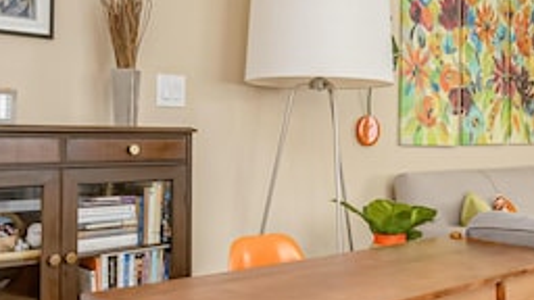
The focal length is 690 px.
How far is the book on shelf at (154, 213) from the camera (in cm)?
239.8
